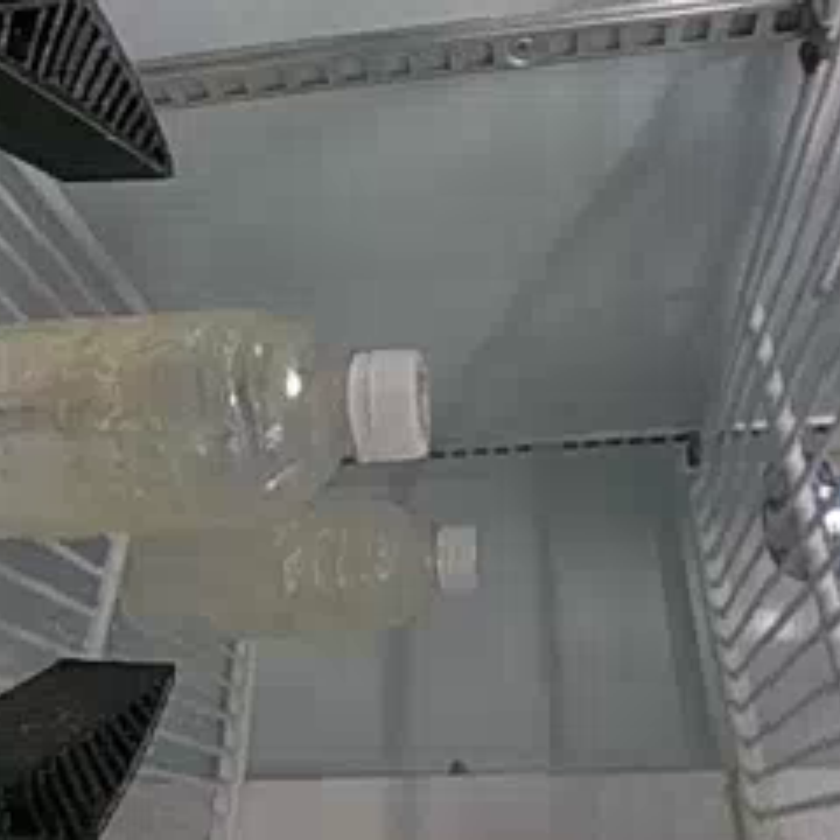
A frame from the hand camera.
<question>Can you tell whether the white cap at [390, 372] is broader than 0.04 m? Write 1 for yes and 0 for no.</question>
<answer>0</answer>
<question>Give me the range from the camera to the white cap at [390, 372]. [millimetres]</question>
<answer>Looking through the camera, the white cap at [390, 372] is about 198 mm away.</answer>
